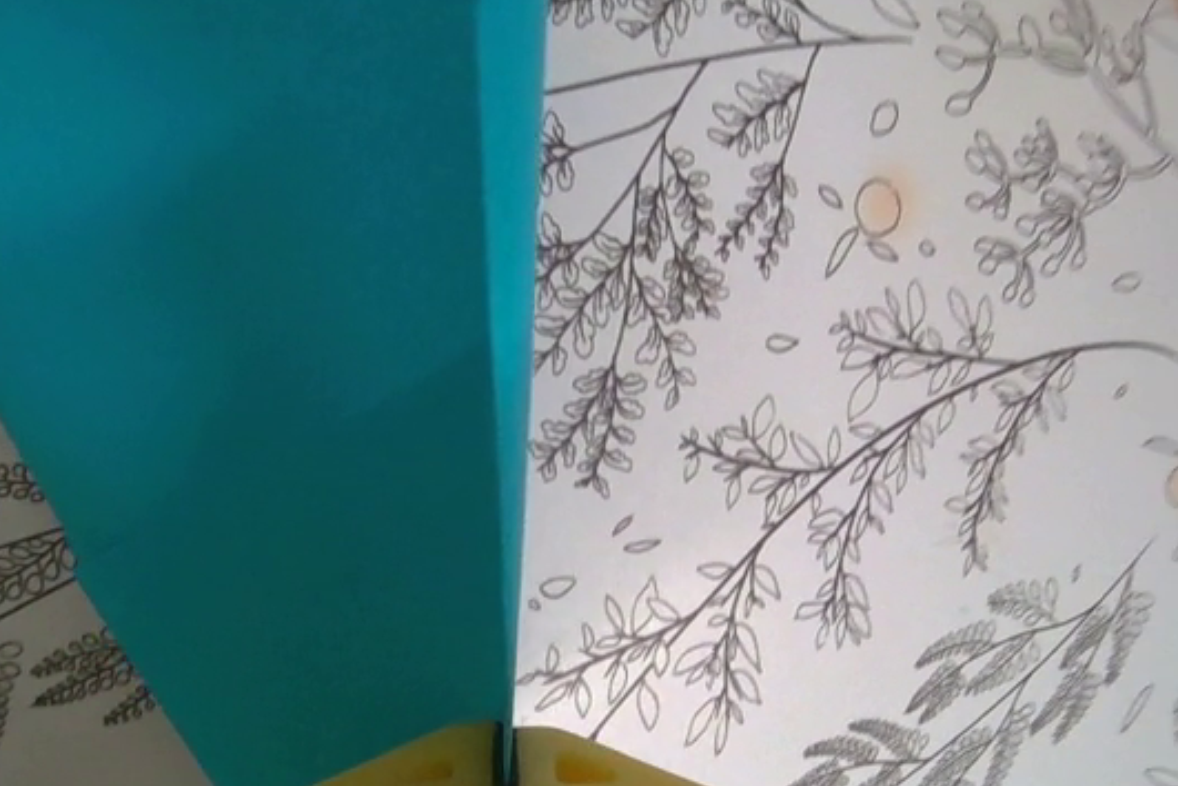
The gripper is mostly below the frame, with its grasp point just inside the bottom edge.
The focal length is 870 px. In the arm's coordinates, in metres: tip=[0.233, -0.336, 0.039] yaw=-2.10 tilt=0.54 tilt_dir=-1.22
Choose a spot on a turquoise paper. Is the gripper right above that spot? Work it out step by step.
Turquoise paper: pixel (198, 169)
Going straight down, the gripper lands at: (458, 718)
Error right in the image ≈ -0.029 m
Error up in the image ≈ 0.065 m
Image right, in the arm's axes = (cos(yaw), sin(yaw)) = (cos(-2.10), sin(-2.10)) = (-0.505, -0.863)
Image up, in the arm's axes = (-sin(yaw), cos(yaw)) = (0.863, -0.505)
Move = error right * image right + error up * image up = -0.029 * (-0.505, -0.863) + 0.065 * (0.863, -0.505) = (0.071, -0.008) m
Goal = tip + move = (0.233, -0.336) + (0.071, -0.008) = (0.304, -0.344) m
Length of the move = sqrt(0.071^2 + (-0.008)^2) = 0.071 m
Lined up (within 0.02 m)? 0.071 >= 0.02, so no
